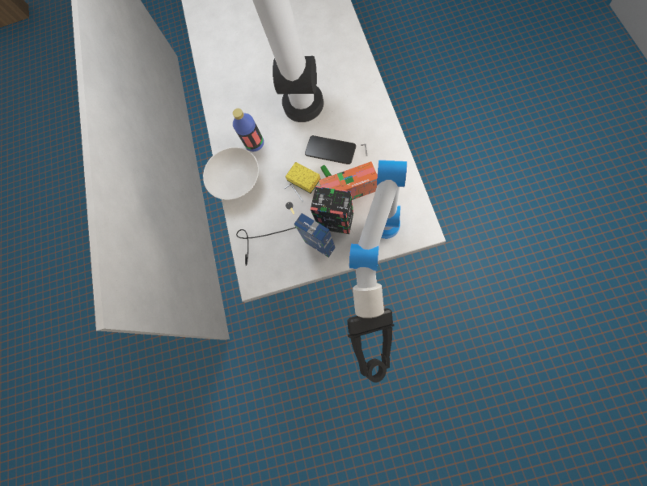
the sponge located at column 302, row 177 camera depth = 44.8 inches
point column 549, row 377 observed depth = 59.0 inches
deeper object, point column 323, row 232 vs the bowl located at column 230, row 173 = The bowl located at column 230, row 173
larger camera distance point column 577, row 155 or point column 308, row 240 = Point column 577, row 155
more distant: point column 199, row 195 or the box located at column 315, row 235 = Point column 199, row 195
